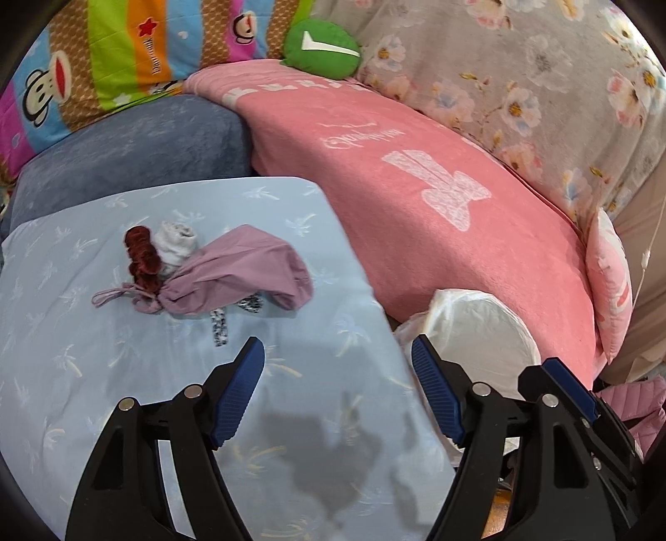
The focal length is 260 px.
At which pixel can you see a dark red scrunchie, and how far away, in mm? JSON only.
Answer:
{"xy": [142, 258], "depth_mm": 201}

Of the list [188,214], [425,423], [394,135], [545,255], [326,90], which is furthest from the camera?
[326,90]

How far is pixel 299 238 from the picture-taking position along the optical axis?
0.344 meters

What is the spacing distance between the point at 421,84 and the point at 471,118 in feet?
0.820

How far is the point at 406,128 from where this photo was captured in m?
0.650

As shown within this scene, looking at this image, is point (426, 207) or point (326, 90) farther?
point (326, 90)

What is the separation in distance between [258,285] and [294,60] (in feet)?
3.668

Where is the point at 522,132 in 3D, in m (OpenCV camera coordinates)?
(0.653, -0.497, 0.635)

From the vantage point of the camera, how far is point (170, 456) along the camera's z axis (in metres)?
0.147

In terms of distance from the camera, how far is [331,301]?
0.299m

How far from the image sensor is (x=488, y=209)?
0.488m

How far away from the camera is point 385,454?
20.4cm

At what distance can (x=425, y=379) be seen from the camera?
97 mm

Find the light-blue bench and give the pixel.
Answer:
[125, 375]

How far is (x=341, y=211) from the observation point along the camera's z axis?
489 mm

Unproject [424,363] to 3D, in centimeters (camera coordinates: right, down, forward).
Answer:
(3.6, 3.9, 9.9)

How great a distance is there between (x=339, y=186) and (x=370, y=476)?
1.472ft

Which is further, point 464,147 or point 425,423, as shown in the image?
point 464,147

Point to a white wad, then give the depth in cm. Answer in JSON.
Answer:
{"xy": [175, 244], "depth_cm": 22.9}

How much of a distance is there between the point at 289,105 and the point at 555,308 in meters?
0.751

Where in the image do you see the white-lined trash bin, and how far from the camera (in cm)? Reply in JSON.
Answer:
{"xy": [483, 329], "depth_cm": 39.6}
